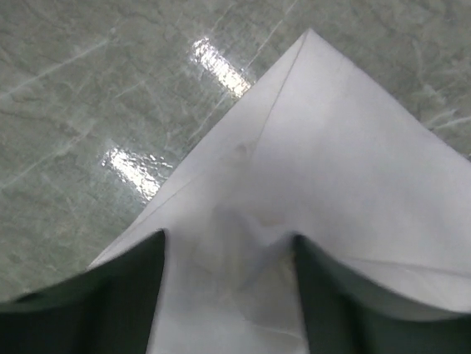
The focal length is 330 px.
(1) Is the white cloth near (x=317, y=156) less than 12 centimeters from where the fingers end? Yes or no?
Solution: Yes.
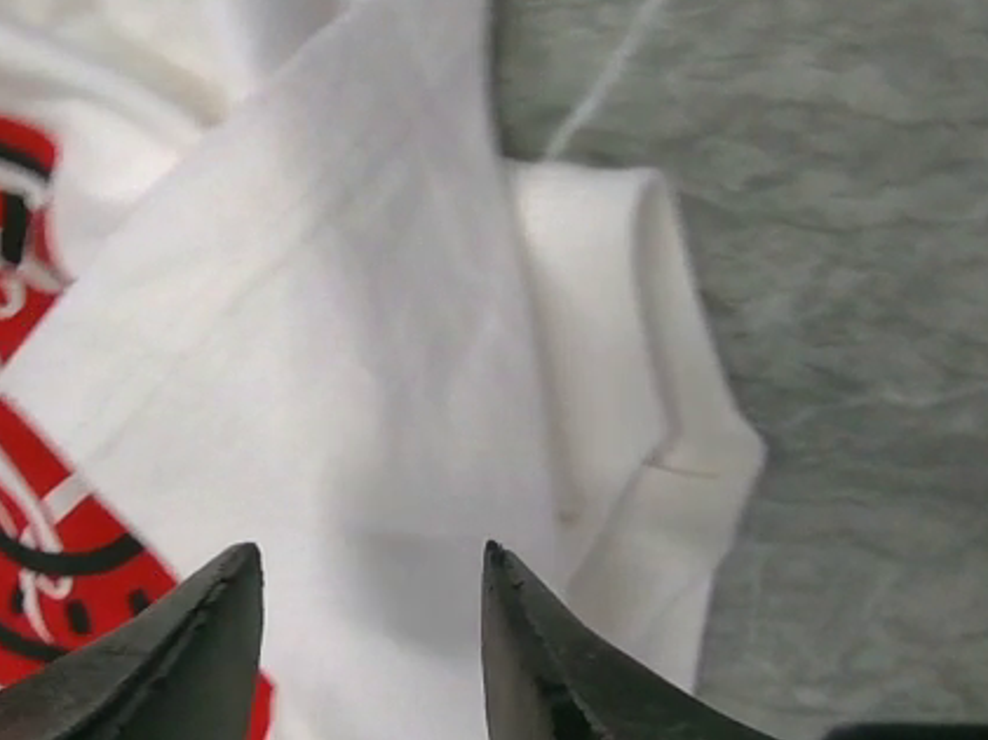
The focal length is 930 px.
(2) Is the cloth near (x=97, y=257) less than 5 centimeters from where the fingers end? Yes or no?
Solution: No.
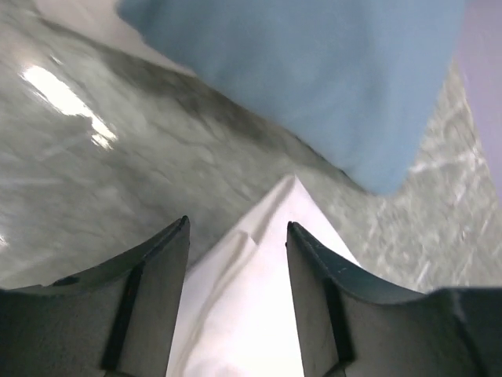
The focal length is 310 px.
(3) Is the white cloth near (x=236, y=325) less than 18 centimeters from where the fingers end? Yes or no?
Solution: Yes.
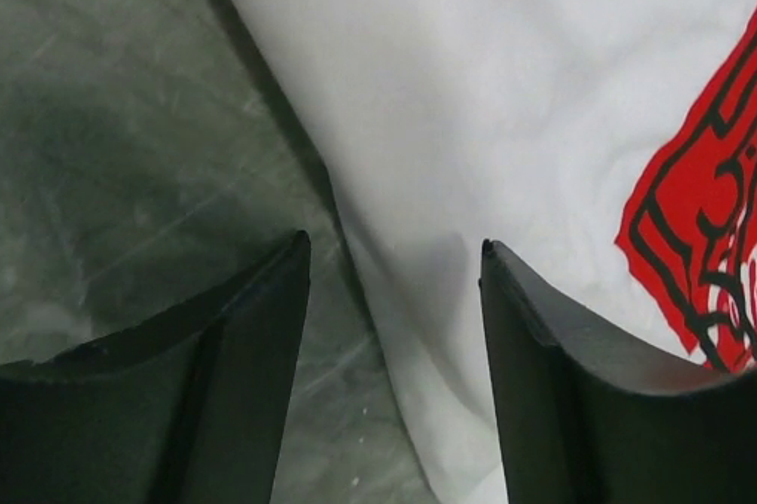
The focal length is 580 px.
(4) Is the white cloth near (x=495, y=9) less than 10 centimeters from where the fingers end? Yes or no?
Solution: Yes.
